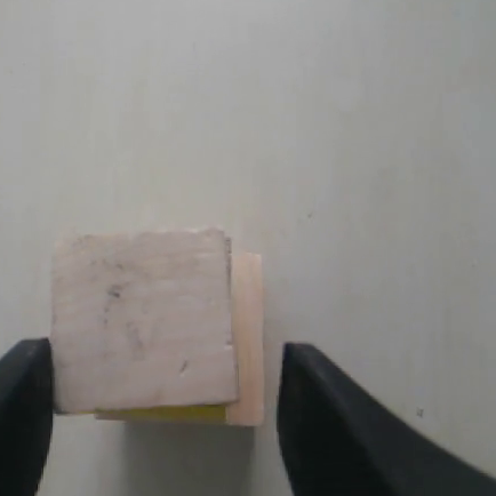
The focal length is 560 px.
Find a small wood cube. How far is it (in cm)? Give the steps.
Location: (141, 303)
Endpoints: (52, 326), (231, 314)
Apparent size = √((231 − 52)² + (326 − 314)²) = 179 px
Physical size ≈ 4.1 cm
Distance from the camera = focal length × physical size ÷ apparent size = 560 × 4.1 ÷ 179 = 12.8 cm
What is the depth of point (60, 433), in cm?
34.8
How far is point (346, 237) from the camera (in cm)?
35.8
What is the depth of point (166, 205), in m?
0.376
